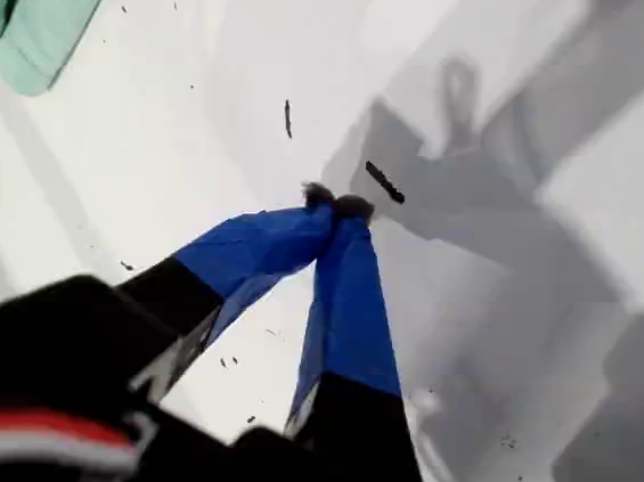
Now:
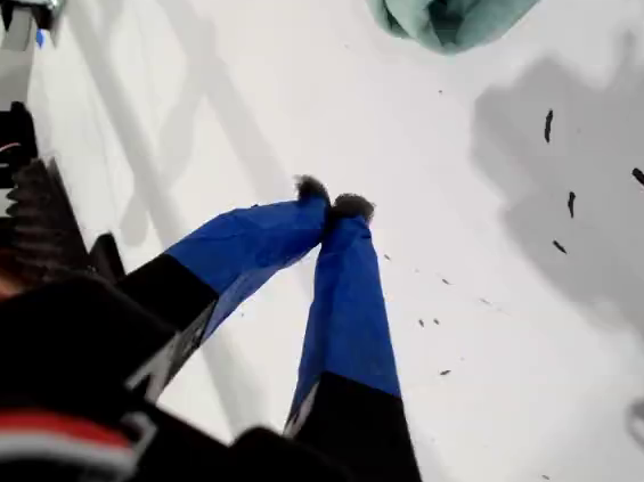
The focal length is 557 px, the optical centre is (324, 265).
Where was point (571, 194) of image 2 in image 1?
hidden
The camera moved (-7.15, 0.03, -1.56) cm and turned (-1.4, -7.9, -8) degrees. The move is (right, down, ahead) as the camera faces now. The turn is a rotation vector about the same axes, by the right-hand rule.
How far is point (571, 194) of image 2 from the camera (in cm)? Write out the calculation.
Same point in image 1: hidden, so can't triangulate
Depth ~ 22.0 cm
